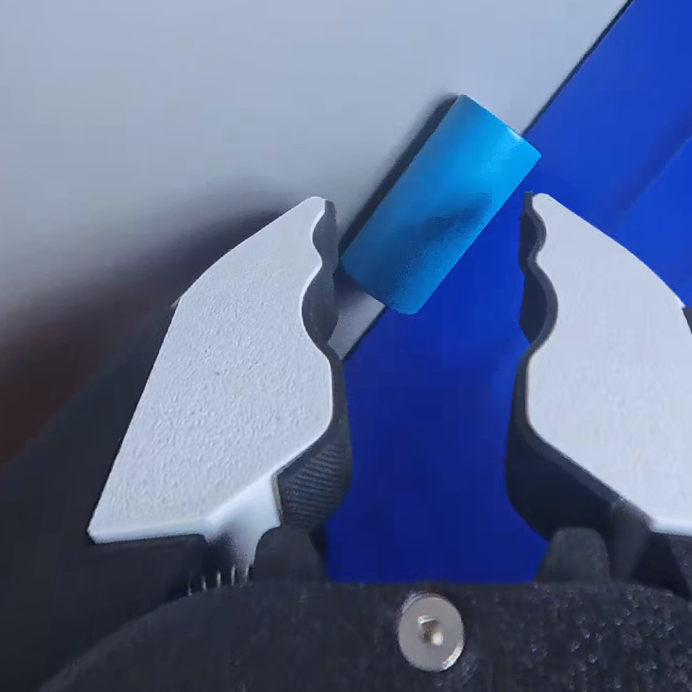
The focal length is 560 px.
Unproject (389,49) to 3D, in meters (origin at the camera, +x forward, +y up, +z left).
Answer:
(0.134, 0.077, -0.011)

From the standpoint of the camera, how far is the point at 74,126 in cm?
11.9

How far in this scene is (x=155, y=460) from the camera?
0.253ft

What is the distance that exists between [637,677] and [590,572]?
1.1cm

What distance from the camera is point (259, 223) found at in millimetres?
157

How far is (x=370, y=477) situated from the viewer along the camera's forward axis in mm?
197

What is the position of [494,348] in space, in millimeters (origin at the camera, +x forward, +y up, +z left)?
(169, 1, -46)

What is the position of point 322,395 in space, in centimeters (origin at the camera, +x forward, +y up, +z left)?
(8.2, -0.6, 0.2)

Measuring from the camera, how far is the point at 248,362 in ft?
0.29

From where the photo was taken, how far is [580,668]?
0.167ft

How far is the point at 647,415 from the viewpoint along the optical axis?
7.2 centimetres

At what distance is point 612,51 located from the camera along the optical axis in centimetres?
15.6

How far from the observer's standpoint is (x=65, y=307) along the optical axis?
0.15 metres
